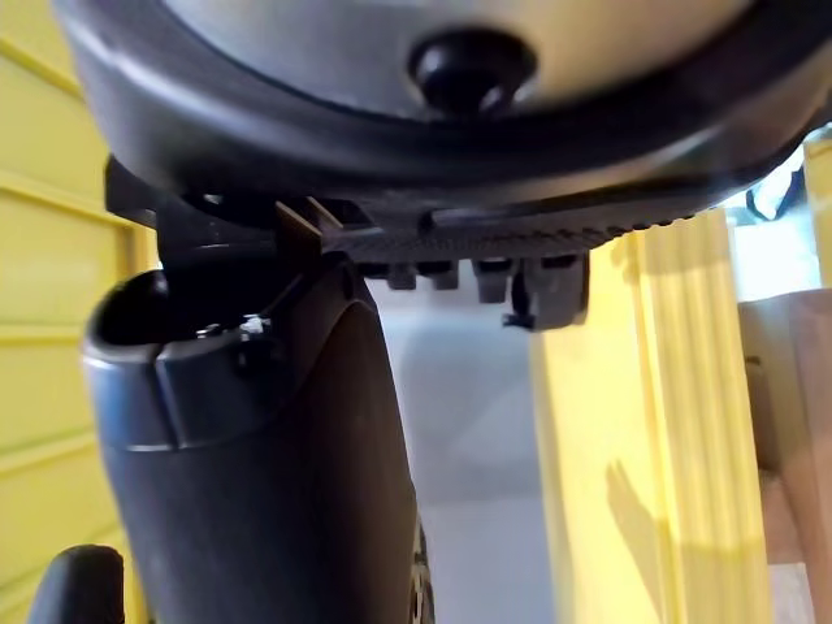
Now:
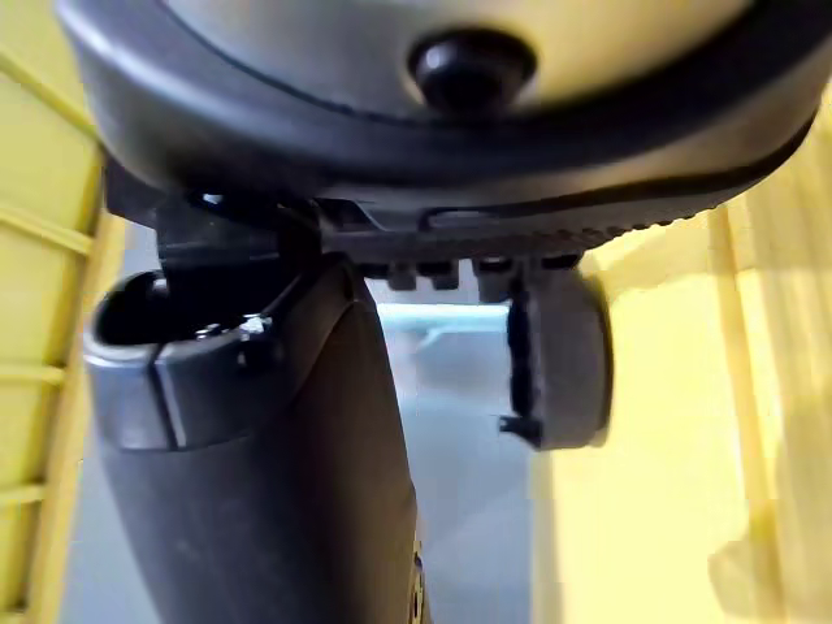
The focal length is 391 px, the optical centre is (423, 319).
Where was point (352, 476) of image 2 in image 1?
on the gripper
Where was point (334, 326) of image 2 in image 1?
on the gripper
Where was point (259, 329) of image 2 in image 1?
on the gripper
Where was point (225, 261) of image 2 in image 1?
on the gripper
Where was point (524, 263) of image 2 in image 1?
on the gripper
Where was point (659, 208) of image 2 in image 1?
on the gripper
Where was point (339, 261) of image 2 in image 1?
on the gripper
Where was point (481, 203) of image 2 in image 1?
on the gripper
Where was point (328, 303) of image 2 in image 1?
on the gripper
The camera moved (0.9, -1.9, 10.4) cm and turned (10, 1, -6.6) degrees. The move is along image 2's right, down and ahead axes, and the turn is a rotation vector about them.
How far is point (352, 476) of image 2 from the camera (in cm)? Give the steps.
In image 1: it moves with the camera, so can't triangulate
Depth ≈ 6.5 cm
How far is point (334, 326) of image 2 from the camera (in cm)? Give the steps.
In image 1: it moves with the camera, so can't triangulate
Depth ≈ 6.8 cm
